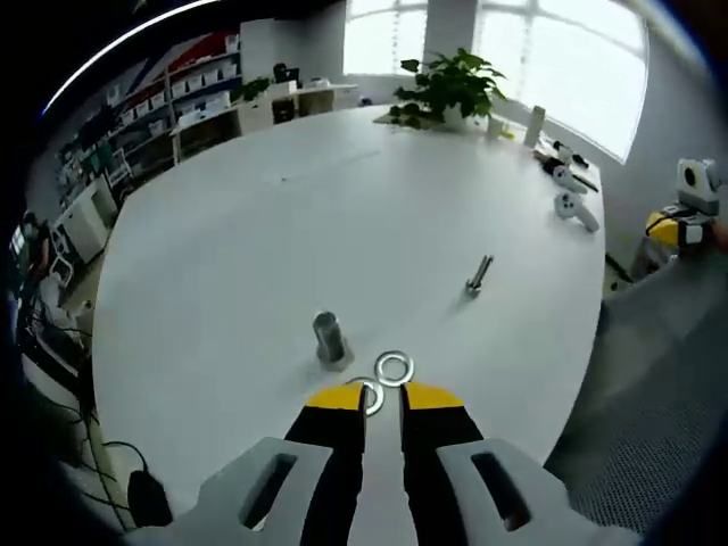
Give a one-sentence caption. A gripper with yellow-tipped fingers reaches toward metal rings and bolts on a white table.
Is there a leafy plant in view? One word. Yes
Range to the thick upright stud seen at column 328, row 338? Measure in centimetres. Leave out the unit. 16.7
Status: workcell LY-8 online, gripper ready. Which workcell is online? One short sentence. Workcell LY-8 is online.
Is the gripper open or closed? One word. Open
Can you measure the spot at pixel column 266, row 191 to the thick upright stud seen at column 328, row 338? Measure in centimetres. Leave out the unit. 36.4
